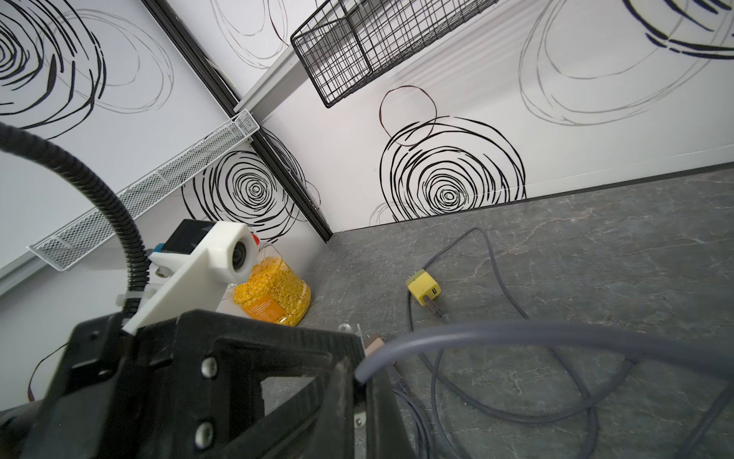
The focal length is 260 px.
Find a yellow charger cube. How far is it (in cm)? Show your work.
Position in the image: (421, 284)
Edge pixels: (413, 275), (433, 298)
Size in the image = √((433 − 413)² + (298 − 275)²) = 30 px
Actual size ≈ 4.8 cm
Depth = focal length × actual size ÷ size in the image = 260 × 4.8 ÷ 30 = 41.6 cm
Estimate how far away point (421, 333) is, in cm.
6.6
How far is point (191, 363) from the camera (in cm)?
9.8
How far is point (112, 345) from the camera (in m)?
0.09
